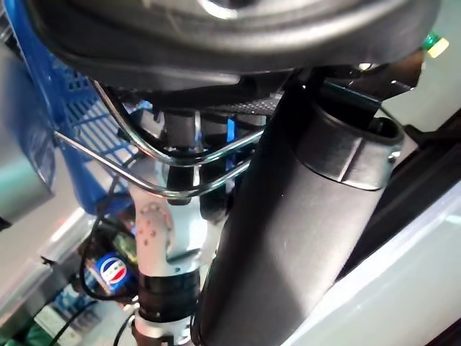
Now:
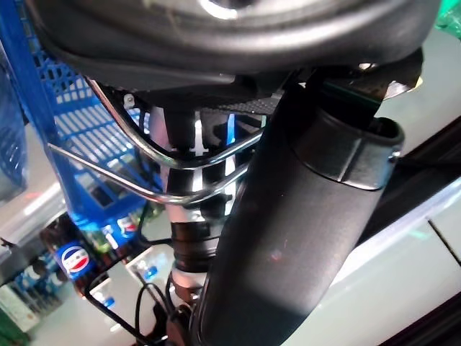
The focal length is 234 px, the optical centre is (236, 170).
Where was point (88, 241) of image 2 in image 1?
[122, 253]
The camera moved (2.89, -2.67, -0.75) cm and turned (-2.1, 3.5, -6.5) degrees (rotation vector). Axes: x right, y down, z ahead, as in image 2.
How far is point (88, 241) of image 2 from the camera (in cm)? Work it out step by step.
Same point in image 1: (122, 253)
Lens distortion: small
With the camera's turn undone = (122, 253) rotated by (2.1, -3.5, 6.5) degrees = (97, 232)
Disparity in x = 97 − 88 = 9 px, too small to triangulate
Depth by eye ≈ 54.7 cm
